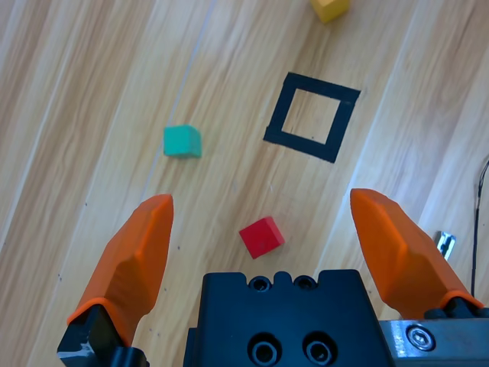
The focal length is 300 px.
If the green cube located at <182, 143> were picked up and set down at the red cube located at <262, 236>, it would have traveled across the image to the right.
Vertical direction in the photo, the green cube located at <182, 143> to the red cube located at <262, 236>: down.
